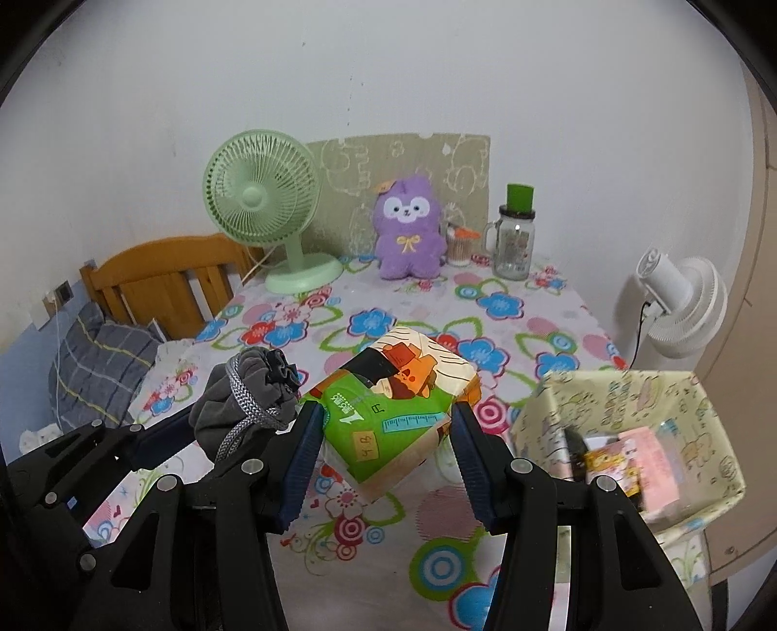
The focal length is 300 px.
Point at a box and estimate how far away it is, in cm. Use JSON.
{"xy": [389, 399], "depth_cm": 12.5}
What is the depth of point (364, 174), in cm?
60.5
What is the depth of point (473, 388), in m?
0.129
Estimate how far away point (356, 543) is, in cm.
20.8
